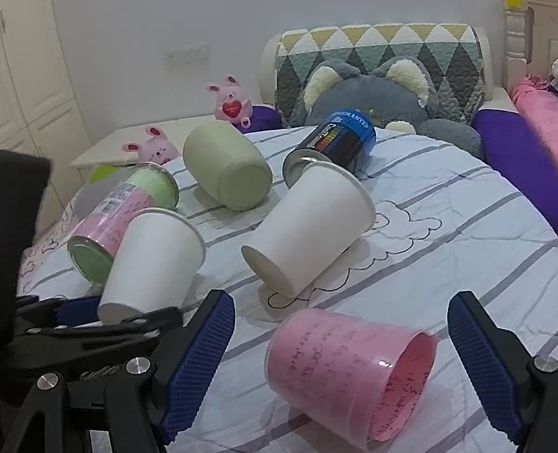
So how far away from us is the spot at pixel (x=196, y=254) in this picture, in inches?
10.4
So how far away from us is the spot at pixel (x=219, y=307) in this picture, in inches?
4.4
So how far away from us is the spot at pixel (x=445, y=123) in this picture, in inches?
30.1
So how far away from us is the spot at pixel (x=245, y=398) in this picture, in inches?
7.4
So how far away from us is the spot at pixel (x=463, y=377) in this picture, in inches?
6.3
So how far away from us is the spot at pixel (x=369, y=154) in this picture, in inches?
15.0
